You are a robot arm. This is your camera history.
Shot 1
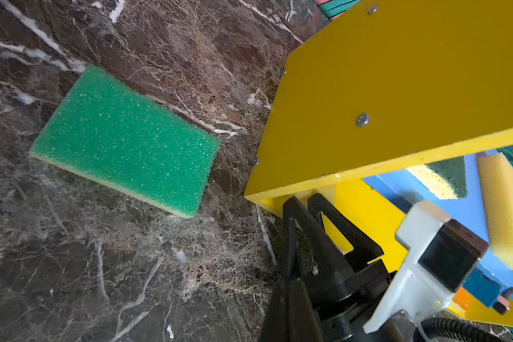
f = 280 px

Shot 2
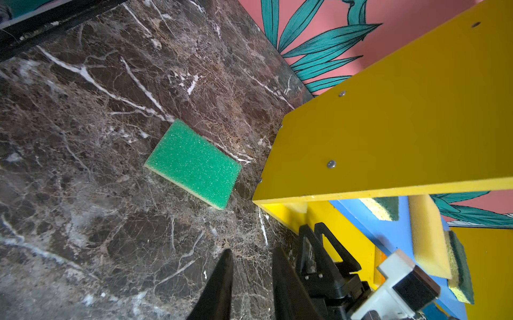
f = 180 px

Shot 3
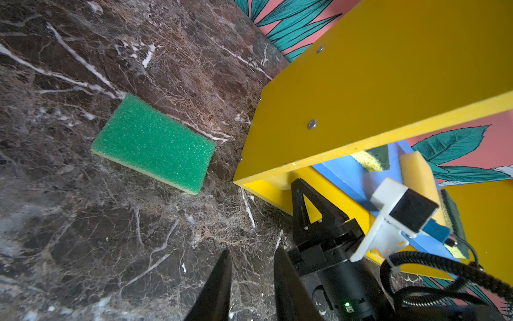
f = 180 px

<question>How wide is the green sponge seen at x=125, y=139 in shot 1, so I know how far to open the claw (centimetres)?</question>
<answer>6.9 cm or so.</answer>
